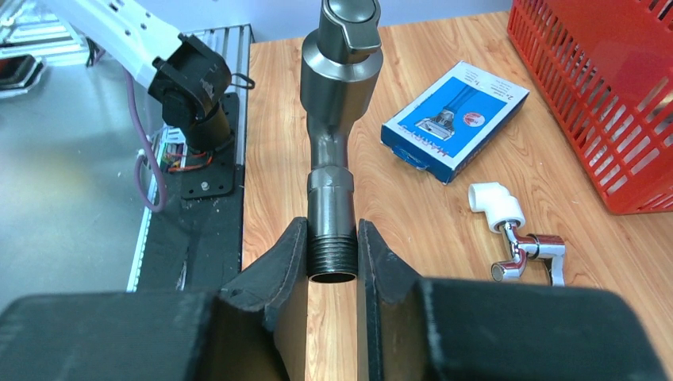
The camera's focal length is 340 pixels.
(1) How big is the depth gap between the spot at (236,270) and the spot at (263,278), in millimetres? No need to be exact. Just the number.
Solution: 305
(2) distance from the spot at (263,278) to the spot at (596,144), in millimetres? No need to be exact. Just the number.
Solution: 462
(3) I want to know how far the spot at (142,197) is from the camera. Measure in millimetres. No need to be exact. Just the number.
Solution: 448
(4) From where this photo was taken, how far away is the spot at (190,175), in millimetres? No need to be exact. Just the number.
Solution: 465
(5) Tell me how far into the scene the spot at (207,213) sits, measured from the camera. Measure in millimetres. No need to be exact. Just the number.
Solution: 434
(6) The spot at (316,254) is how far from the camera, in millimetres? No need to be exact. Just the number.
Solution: 123
